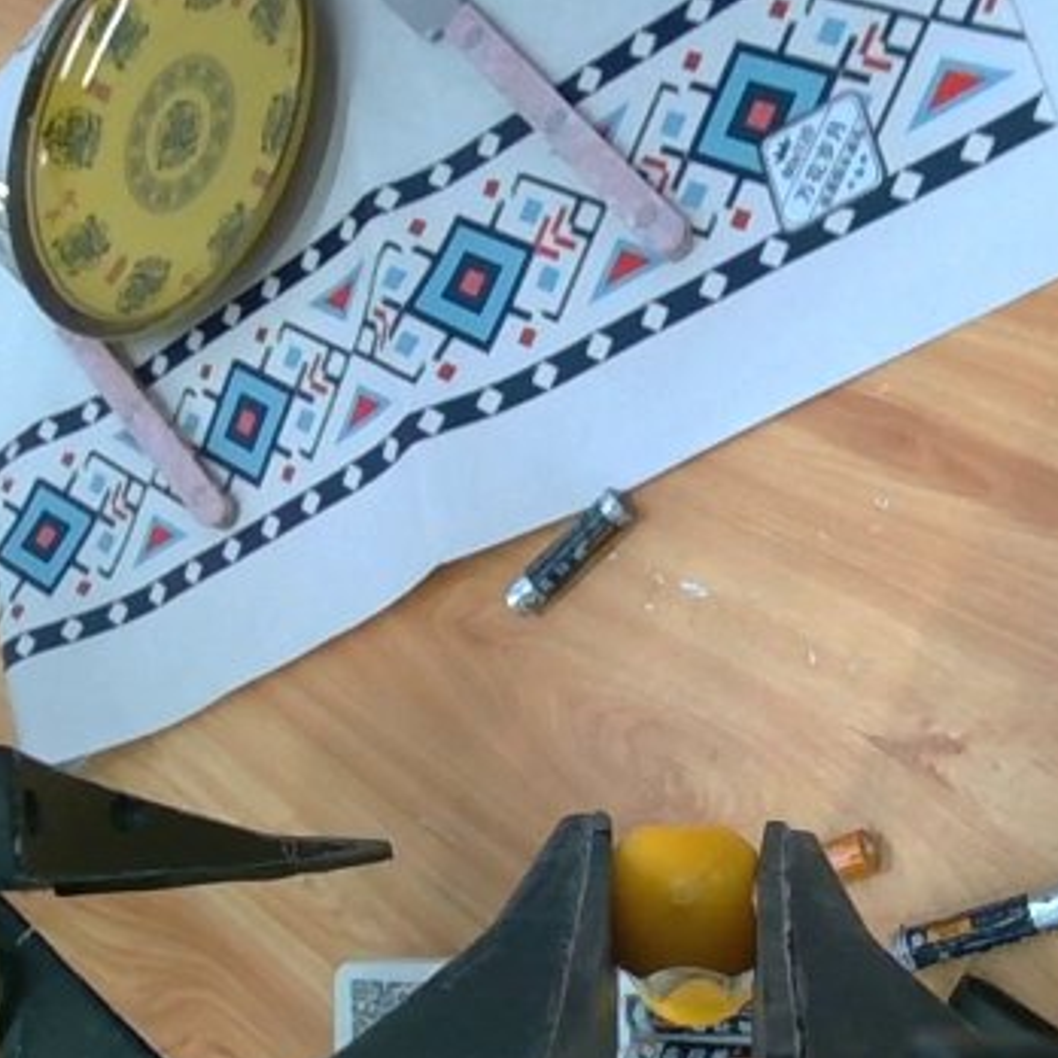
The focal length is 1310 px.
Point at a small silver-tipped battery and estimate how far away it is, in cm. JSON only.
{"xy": [600, 524], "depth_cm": 34.0}
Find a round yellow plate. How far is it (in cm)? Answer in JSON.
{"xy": [159, 126], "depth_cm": 44.9}
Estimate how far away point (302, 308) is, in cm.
41.0
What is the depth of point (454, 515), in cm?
36.2
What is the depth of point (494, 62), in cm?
37.2
